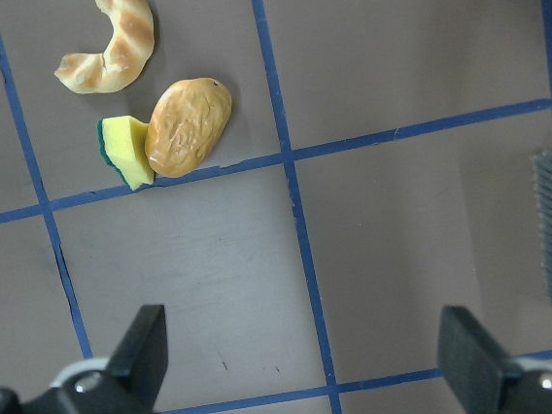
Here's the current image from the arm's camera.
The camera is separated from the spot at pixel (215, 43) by 40.5cm.
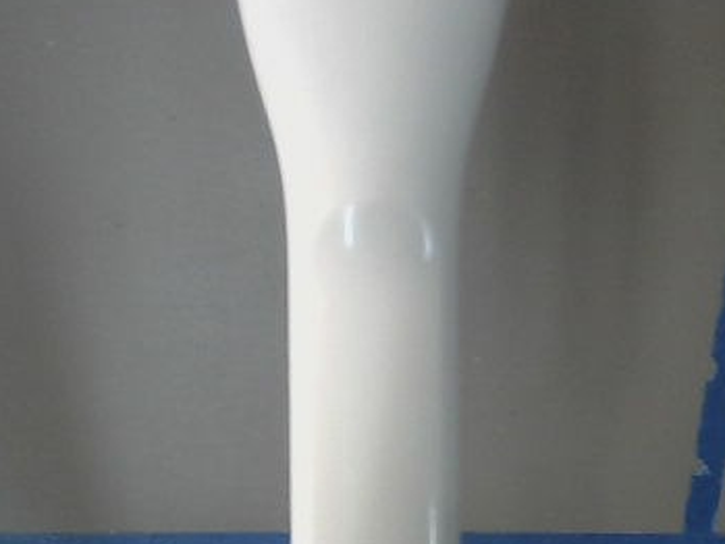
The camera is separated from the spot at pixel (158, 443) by 29.4cm.
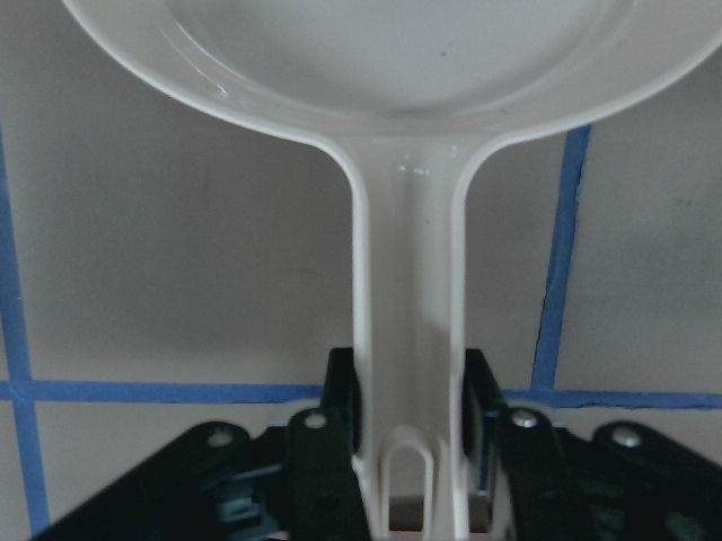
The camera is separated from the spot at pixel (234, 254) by 22.5cm.
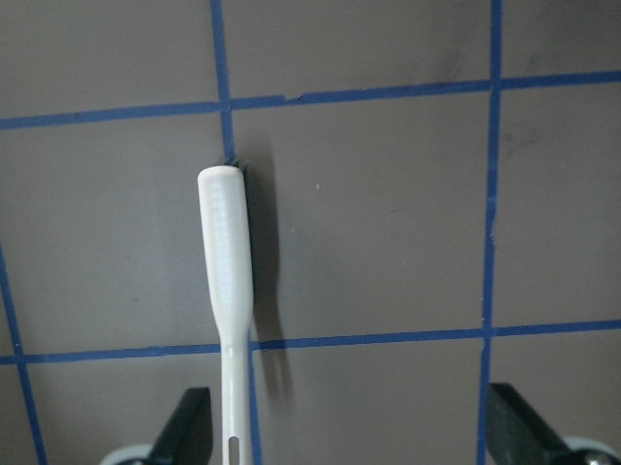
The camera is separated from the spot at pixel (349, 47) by 39.9cm.
